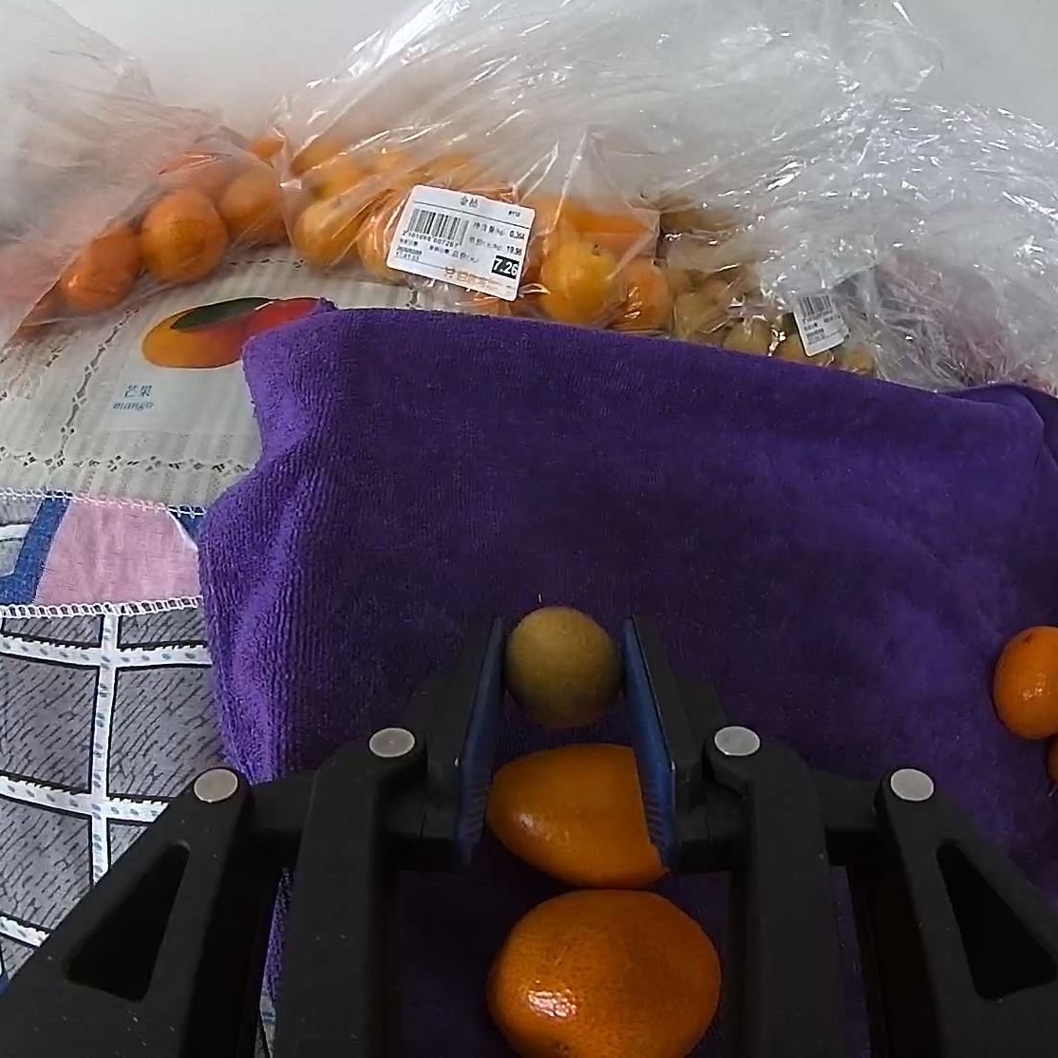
**Question:** With focus locked on the tangerine at pixel (x=606, y=973), does the small yellow-brown round fruit at pixel (x=563, y=667) sit in front of the focus or behind the focus?
**Answer:** behind the focus

**Question:** After a top-bottom mirror of this image, would the part of the mango-print box at pixel (x=126, y=385) sit in the left or right half?
**Answer:** left

